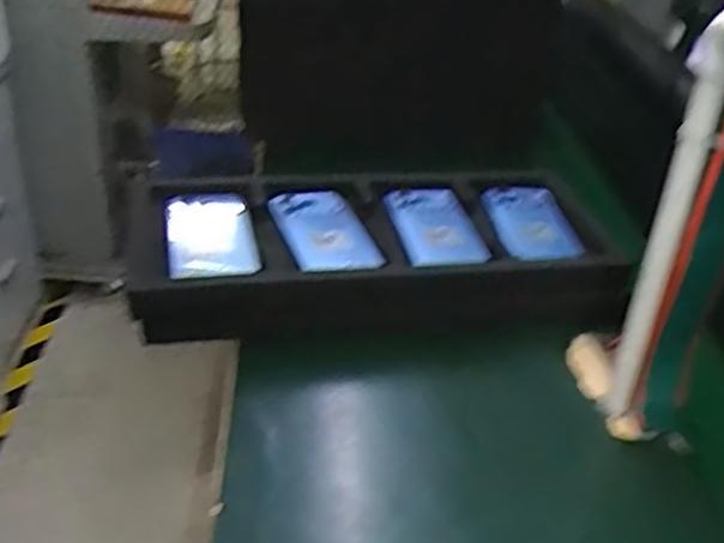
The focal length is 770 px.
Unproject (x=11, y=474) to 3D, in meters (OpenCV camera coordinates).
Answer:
(-0.693, 0.405, 1.572)

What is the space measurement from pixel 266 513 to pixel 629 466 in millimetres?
280

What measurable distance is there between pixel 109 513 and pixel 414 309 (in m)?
1.020

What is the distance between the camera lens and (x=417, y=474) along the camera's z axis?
0.574 metres

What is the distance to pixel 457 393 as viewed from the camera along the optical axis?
2.131ft

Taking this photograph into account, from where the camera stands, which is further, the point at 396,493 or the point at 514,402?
the point at 514,402

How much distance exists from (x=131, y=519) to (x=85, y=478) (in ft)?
0.603

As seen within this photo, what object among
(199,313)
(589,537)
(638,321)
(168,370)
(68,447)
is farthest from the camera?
(168,370)

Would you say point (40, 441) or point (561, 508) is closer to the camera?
point (561, 508)

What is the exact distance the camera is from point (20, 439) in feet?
5.466

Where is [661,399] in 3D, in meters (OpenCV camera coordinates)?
(0.245, 0.105, 0.608)

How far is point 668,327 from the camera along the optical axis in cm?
58.7

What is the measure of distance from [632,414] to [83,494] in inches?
48.96

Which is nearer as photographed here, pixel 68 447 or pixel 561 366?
pixel 561 366

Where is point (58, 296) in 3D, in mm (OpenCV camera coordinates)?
(-813, 72, 2158)

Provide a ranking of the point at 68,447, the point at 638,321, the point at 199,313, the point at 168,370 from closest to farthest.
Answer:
the point at 638,321 < the point at 199,313 < the point at 68,447 < the point at 168,370

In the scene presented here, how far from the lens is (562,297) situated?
0.723 metres

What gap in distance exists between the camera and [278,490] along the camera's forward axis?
54.6 centimetres

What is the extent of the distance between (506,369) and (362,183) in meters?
0.291

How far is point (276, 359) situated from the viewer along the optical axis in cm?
72.3

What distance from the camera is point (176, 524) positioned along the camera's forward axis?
1.391 meters

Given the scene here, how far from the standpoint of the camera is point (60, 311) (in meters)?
2.179

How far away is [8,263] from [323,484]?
170.7cm
